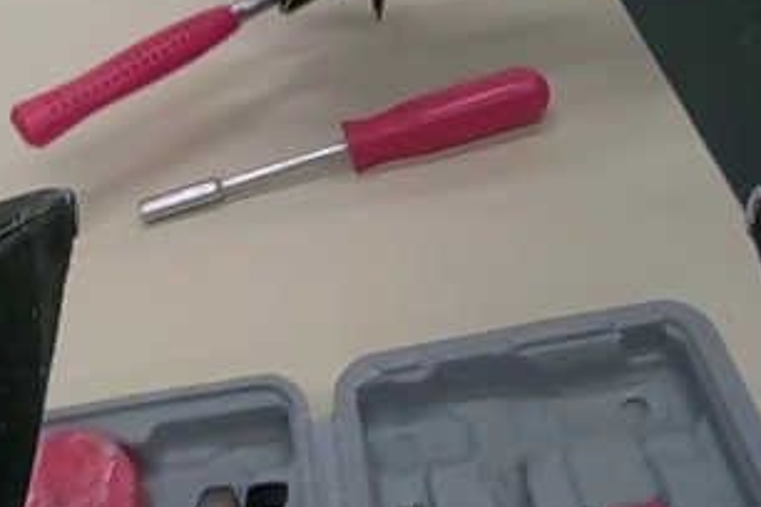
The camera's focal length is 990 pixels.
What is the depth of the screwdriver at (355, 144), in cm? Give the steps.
Real size ~ 17.2 cm
Edge pixels: (141, 208), (549, 88)
Size in the image = sqrt((549 - 141)**2 + (208 - 88)**2) = 425 px
Distance = focal length * real size / size in the image = 990 * 17.2 / 425 = 40.1 cm
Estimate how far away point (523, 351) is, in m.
0.303
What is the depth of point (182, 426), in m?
0.311
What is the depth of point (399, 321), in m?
0.343
